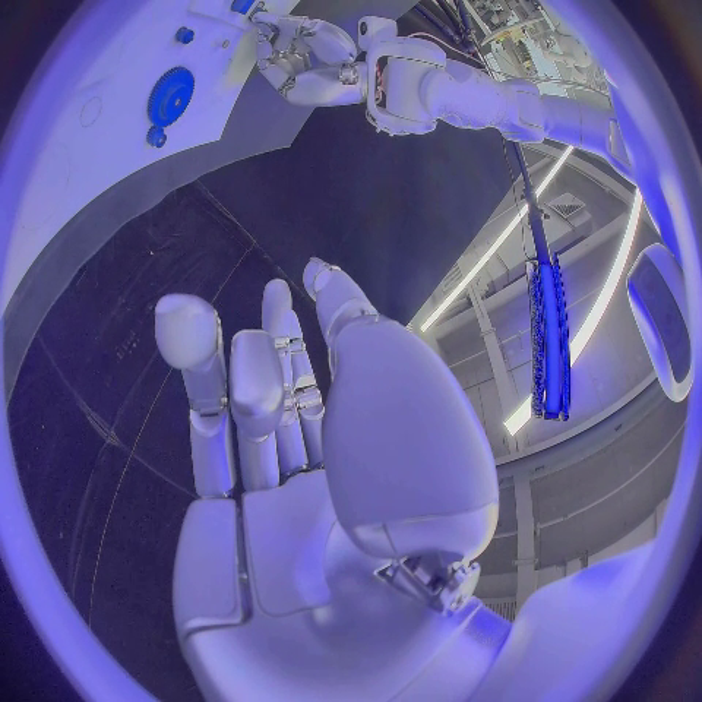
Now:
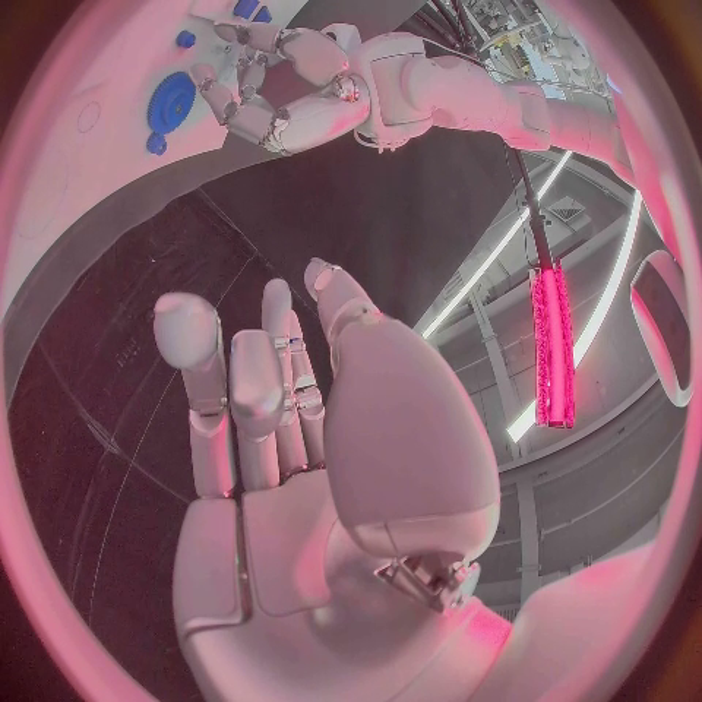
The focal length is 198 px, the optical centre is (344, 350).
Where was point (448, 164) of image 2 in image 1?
[447, 157]
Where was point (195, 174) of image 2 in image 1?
[194, 166]
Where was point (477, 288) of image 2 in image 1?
[476, 282]
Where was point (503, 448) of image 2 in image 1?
[500, 441]
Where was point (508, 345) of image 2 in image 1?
[506, 340]
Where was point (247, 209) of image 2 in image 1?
[246, 201]
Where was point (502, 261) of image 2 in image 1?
[501, 255]
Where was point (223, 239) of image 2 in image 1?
[221, 231]
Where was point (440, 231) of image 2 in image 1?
[439, 224]
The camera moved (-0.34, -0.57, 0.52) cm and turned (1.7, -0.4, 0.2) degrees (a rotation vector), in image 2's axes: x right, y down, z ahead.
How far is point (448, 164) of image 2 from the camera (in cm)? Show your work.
Same point in image 1: (447, 157)
Lens distortion: too large to triangulate
Depth ≈ 73.3 cm
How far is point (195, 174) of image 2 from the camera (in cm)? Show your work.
Same point in image 1: (194, 166)
Lens distortion: too large to triangulate
Depth ≈ 22.4 cm
